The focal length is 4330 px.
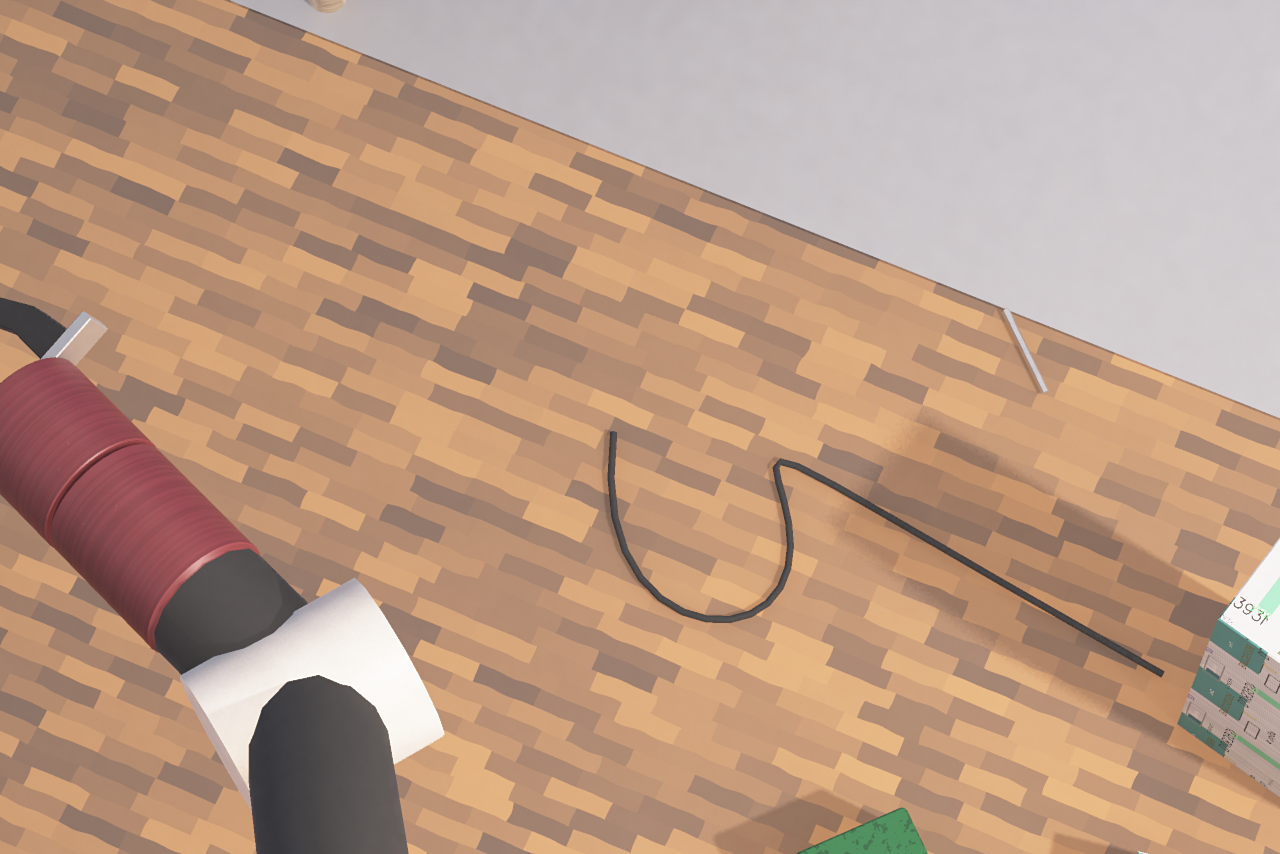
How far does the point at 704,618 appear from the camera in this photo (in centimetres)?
214.6

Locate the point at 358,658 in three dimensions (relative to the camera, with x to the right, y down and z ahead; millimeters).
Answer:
(-118, 97, 1813)

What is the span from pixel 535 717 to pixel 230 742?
35.3cm

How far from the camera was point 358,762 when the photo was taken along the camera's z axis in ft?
5.760

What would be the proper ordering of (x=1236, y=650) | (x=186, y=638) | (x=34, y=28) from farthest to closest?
(x=34, y=28) > (x=1236, y=650) > (x=186, y=638)

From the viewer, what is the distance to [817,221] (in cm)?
306.5

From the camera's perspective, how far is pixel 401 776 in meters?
2.122

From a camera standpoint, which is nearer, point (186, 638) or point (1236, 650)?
point (186, 638)

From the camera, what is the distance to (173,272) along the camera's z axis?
7.270ft

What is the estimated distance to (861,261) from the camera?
7.269 feet

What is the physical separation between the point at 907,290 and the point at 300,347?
311mm

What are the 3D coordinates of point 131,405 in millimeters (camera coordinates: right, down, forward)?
(-258, -11, 2191)

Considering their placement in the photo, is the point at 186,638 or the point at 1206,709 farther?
the point at 1206,709

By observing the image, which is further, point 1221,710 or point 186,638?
point 1221,710

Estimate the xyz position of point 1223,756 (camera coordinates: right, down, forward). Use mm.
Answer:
(286, 162, 2121)

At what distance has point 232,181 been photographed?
7.327ft

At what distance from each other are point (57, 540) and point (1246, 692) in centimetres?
56.0

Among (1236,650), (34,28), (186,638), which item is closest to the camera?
(186,638)

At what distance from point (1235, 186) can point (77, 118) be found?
1.093 meters

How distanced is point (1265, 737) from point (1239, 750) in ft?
0.138

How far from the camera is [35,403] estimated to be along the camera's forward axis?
1894 millimetres

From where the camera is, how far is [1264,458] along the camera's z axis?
2.177 metres

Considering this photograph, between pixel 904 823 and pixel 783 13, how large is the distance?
1.158 meters
